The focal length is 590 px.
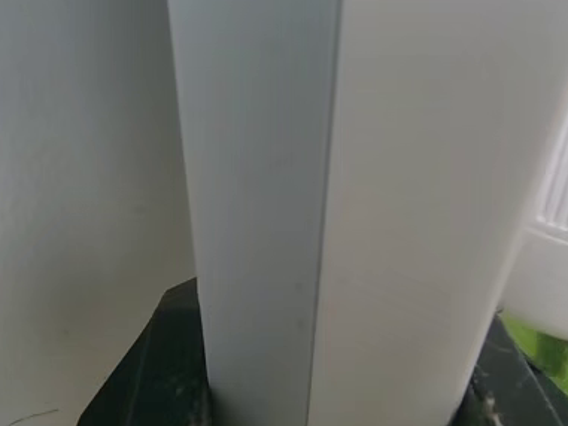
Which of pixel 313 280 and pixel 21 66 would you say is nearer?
pixel 313 280

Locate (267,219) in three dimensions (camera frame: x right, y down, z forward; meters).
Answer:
(-0.002, 0.001, 0.052)

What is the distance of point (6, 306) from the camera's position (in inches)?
3.28

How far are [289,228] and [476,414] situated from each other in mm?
32

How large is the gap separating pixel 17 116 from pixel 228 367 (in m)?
0.04

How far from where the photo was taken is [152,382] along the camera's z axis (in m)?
0.06

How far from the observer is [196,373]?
6.3cm

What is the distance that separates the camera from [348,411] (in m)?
0.06

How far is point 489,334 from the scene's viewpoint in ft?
0.23

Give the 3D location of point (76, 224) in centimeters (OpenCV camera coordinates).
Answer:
(-3.2, 0.2, 8.9)

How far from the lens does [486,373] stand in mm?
66

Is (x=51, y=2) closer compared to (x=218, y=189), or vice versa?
(x=218, y=189)

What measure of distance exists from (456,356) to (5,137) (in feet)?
0.20

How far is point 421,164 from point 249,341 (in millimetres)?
24

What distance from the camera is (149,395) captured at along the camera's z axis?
62 mm

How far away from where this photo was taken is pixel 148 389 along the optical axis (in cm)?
6.2

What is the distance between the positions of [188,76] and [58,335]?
60 mm

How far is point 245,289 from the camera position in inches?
2.17

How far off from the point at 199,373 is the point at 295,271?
0.02m

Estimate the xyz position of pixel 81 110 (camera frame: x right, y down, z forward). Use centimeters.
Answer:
(-2.9, -1.5, 8.4)

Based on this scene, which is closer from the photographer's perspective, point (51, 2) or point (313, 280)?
point (313, 280)
